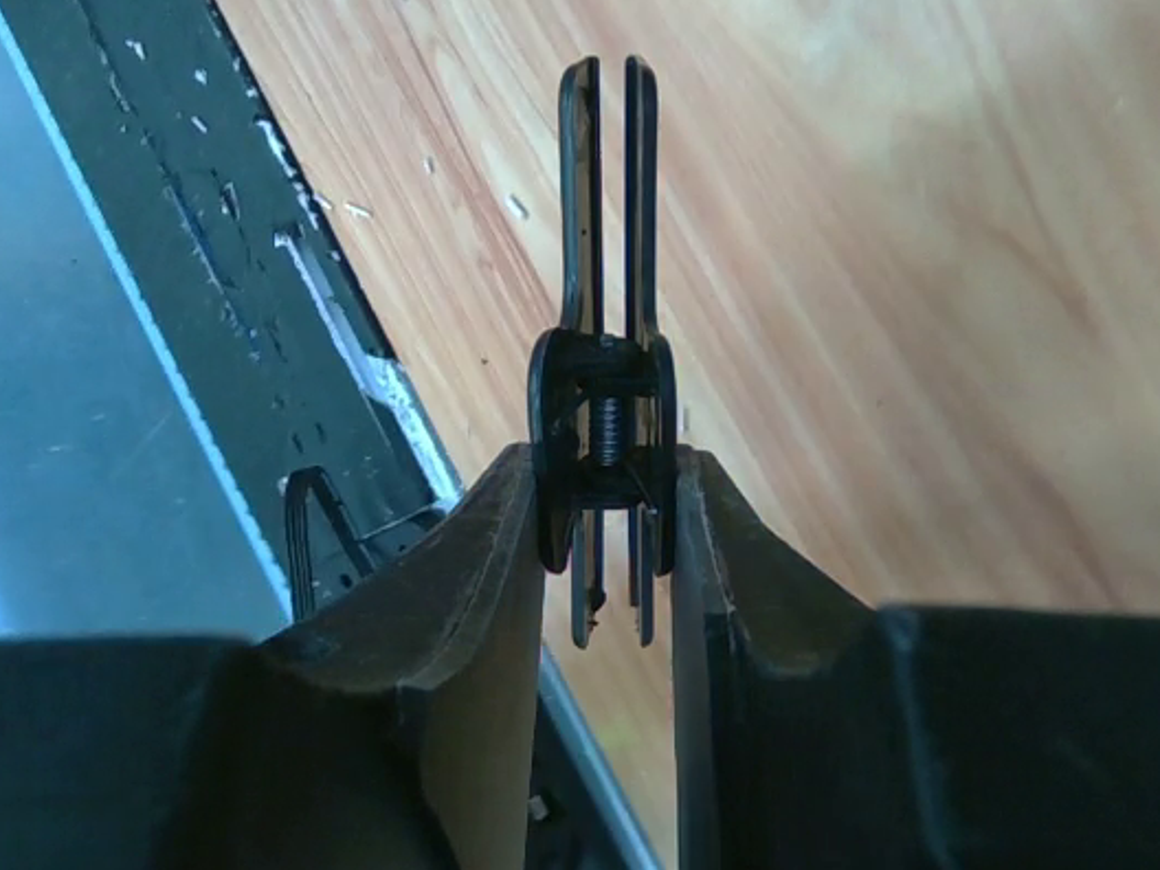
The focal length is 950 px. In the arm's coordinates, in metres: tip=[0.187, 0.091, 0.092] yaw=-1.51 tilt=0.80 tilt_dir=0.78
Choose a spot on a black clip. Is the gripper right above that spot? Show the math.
Black clip: pixel (603, 385)
Where the gripper would land: (792, 341)
Error right in the picture ≈ 0.010 m, ignoring height (the point only appears left of the landing spot because of the viewpoint)
Error up in the picture ≈ 0.017 m, ignoring height (the point only appears below the landing spot because of the viewpoint)
Picture right, in the arm's axes = (cos(yaw), sin(yaw)) = (cos(-1.51), sin(-1.51)) = (0.061, -0.998)
Picture up, in the arm's axes = (-sin(yaw), cos(yaw)) = (0.998, 0.061)
Move = error right × picture right + error up × picture up = 0.010 × (0.061, -0.998) + 0.017 × (0.998, 0.061) = (0.018, -0.009) m
Target = tip + move = (0.187, 0.091) + (0.018, -0.009) = (0.205, 0.082) m
Distance to move = √(0.018² + (-0.009)²) = 0.02012 m
Lined up (within 0.02 m)? 0.02012 ≥ 0.02, so no
